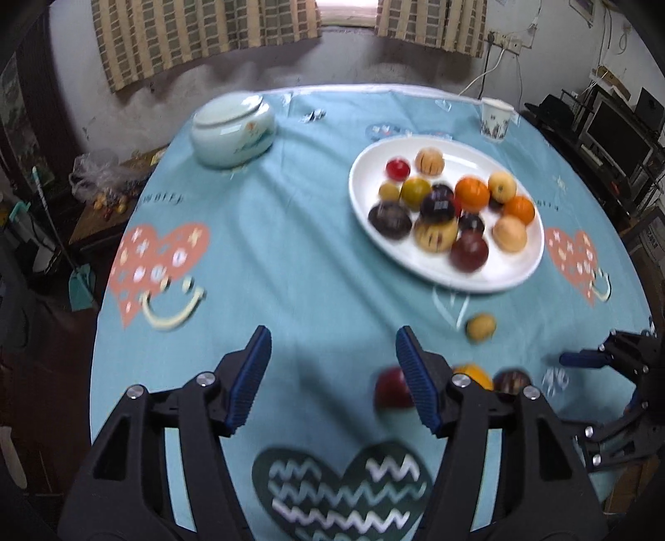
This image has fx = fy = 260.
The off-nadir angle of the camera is 30°.
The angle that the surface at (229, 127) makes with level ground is 53°.
